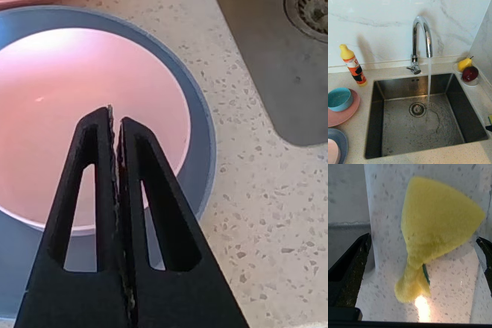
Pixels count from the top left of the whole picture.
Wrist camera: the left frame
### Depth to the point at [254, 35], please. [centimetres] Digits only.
64.5

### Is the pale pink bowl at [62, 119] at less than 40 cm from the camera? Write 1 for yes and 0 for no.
1

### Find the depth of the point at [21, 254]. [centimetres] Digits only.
25.2

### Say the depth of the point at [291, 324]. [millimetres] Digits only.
264

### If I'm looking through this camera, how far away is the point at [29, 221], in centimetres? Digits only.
23.1

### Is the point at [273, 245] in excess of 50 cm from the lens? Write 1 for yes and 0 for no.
0

